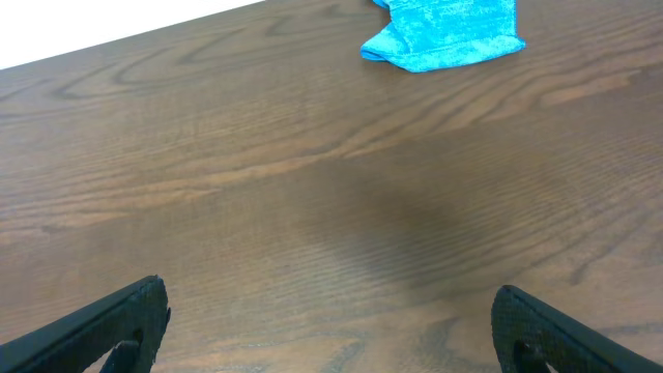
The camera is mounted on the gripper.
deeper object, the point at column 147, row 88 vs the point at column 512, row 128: point at column 147, row 88
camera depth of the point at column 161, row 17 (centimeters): 56
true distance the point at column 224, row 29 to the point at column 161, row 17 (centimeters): 13
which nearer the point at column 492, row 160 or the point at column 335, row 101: point at column 492, row 160
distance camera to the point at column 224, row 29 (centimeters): 52
